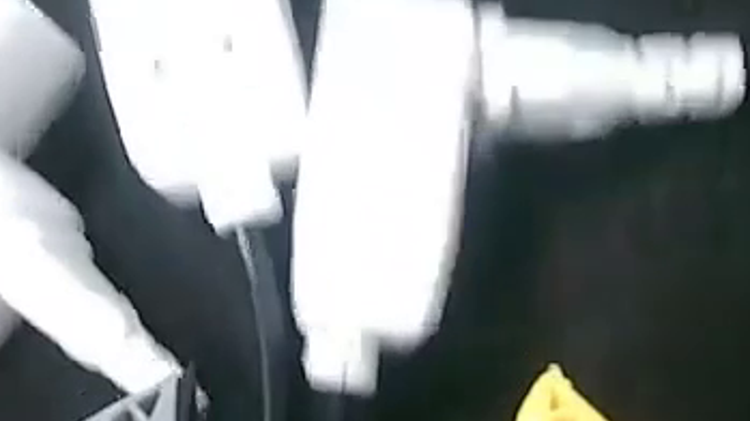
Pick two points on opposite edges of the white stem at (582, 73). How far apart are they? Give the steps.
True span ≈ 3.8 cm
Opposite edges: (475, 70), (744, 80)
Span in pixels = sqrt((744 - 475)^2 + (80 - 70)^2) = 269 px
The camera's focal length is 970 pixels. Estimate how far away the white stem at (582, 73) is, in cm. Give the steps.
Depth = focal length * true span / span in pixels = 970 * 3.8 / 269 = 13.7 cm
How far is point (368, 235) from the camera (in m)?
0.13
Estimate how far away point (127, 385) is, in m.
0.15
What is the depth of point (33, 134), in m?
0.18
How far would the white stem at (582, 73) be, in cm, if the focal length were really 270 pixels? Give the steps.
Depth = focal length * true span / span in pixels = 270 * 3.8 / 269 = 3.8 cm
